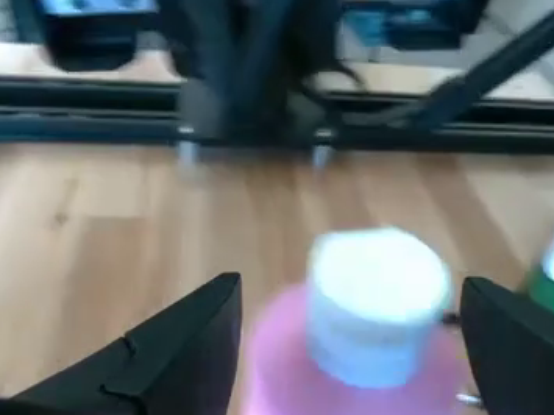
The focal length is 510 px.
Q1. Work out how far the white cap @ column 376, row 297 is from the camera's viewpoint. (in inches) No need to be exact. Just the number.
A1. 4

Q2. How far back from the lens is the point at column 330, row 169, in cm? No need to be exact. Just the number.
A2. 41

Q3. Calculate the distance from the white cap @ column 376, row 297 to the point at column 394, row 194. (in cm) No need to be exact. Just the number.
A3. 31

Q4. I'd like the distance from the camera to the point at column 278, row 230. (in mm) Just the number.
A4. 351

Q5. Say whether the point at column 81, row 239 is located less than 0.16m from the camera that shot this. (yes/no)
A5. no

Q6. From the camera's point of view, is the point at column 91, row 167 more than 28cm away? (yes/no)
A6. yes

